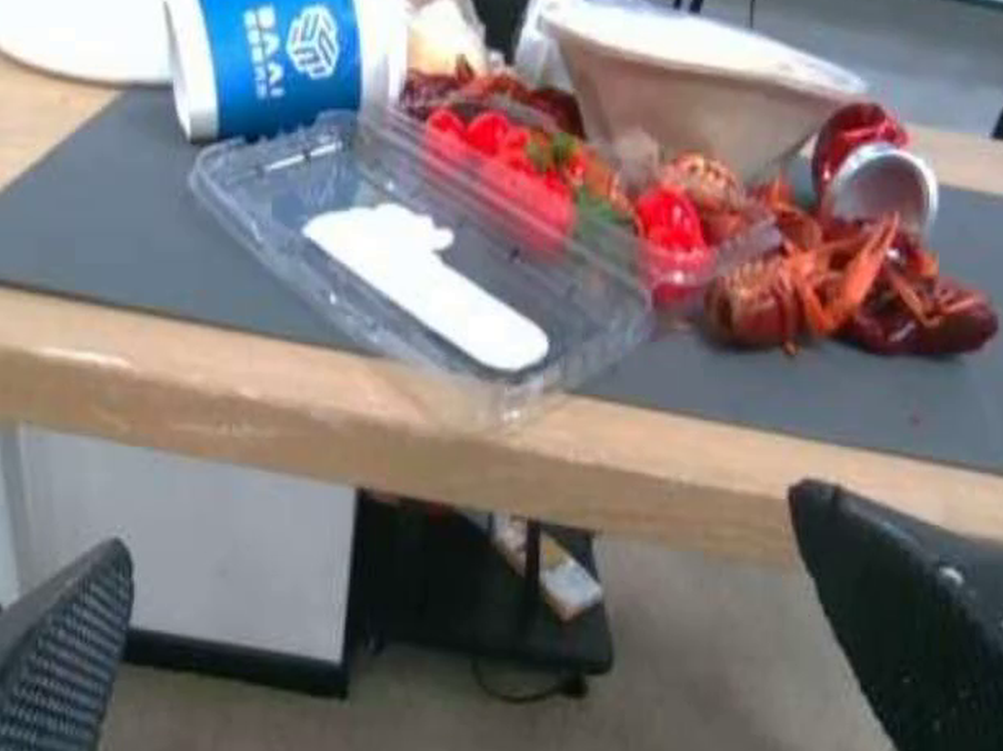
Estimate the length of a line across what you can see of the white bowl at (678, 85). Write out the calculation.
Real size ≈ 14.4 cm
Endpoints: (564, 57), (822, 122)
Size in the image = sqrt((822 - 564)^2 + (122 - 57)^2) = 266 px
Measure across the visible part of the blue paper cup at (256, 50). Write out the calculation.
Real size ≈ 12.2 cm
Endpoints: (172, 73), (403, 10)
Size in the image = sqrt((403 - 172)^2 + (73 - 10)^2) = 239 px
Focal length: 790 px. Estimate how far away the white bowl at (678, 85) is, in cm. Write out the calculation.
Distance from the camera = focal length * real size / size in the image = 790 * 14.4 / 266 = 42.8 cm
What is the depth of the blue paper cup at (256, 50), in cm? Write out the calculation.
Distance from the camera = focal length * real size / size in the image = 790 * 12.2 / 239 = 40.3 cm
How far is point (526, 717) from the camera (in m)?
1.20
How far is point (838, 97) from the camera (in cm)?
42.7
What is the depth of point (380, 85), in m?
0.42
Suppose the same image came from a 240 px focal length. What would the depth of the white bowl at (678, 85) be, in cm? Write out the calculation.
Distance from the camera = focal length * real size / size in the image = 240 * 14.4 / 266 = 13.0 cm
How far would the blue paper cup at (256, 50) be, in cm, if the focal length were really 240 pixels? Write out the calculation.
Distance from the camera = focal length * real size / size in the image = 240 * 12.2 / 239 = 12.3 cm
